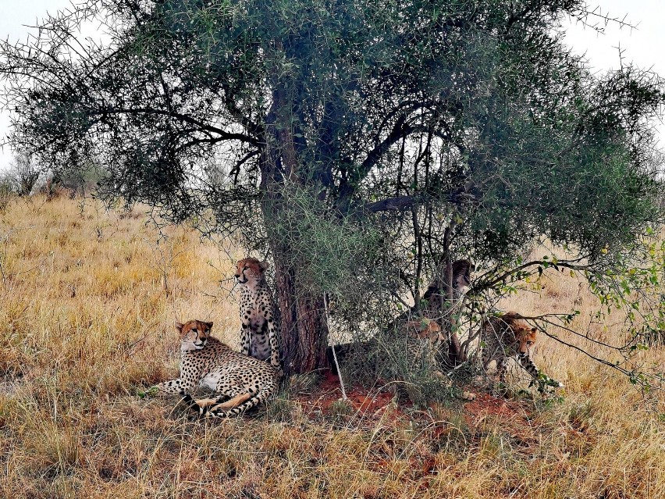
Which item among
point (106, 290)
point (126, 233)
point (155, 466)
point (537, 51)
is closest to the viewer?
point (155, 466)

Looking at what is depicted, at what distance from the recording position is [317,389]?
15.4ft

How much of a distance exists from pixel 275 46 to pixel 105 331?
12.0ft

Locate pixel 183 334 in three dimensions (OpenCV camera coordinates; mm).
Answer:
(-1339, 766, 4961)

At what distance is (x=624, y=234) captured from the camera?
450 centimetres

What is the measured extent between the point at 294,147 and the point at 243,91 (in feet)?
2.19

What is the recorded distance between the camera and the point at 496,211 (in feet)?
14.4

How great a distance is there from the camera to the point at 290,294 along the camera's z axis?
485cm

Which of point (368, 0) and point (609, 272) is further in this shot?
point (609, 272)

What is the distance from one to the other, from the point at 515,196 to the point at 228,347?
2819mm

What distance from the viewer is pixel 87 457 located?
11.9ft

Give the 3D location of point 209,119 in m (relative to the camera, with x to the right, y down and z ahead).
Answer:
(-1.12, -1.19, 5.03)

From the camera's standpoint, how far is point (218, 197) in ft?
16.6

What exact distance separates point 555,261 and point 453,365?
1.37 meters

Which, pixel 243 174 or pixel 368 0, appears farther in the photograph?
pixel 243 174

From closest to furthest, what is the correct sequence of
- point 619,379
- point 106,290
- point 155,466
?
1. point 155,466
2. point 619,379
3. point 106,290

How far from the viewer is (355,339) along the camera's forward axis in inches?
182

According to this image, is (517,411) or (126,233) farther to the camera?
(126,233)

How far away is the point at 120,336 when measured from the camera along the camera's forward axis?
593 cm

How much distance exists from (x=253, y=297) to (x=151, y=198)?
141 cm

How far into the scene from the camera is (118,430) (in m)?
3.90

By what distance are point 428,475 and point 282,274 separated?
2021mm

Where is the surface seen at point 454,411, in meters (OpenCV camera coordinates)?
(0.95, 1.26, 4.27)
